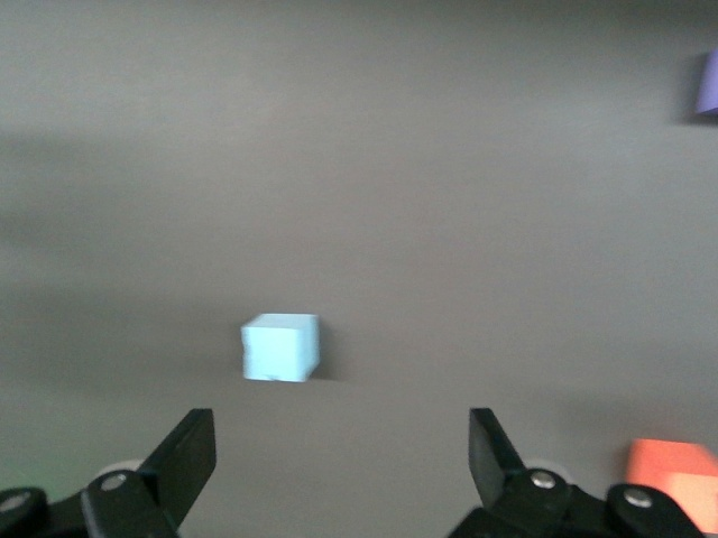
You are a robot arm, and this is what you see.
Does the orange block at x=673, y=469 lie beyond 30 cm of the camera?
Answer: Yes
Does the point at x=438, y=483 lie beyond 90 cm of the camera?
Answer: No
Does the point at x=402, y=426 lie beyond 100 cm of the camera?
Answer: No
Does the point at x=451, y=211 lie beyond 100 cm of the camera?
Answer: No
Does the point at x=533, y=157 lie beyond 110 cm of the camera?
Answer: No
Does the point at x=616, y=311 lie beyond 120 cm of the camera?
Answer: No
